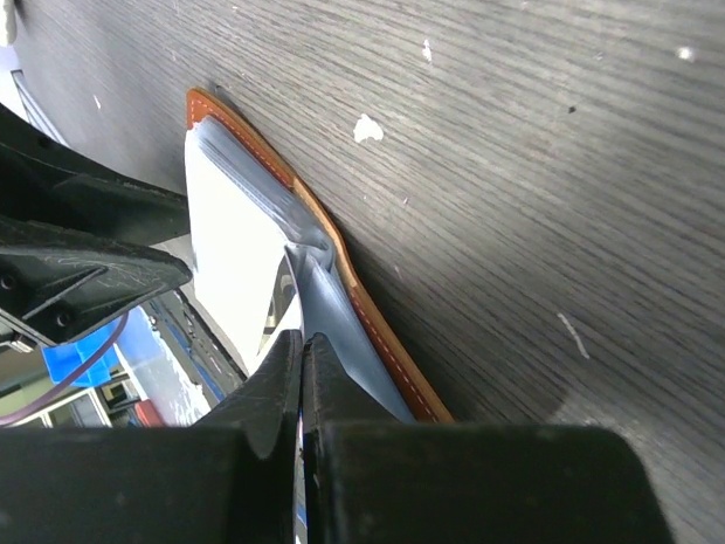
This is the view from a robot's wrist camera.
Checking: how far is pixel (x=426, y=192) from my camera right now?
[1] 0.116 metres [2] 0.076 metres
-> 1
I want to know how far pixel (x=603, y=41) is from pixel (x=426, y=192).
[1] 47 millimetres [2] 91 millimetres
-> 1
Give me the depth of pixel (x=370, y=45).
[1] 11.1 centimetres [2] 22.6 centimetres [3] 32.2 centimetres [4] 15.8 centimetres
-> 1
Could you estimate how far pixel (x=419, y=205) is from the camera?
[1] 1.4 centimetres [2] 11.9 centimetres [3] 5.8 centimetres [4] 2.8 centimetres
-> 2
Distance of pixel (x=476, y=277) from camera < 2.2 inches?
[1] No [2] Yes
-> 1
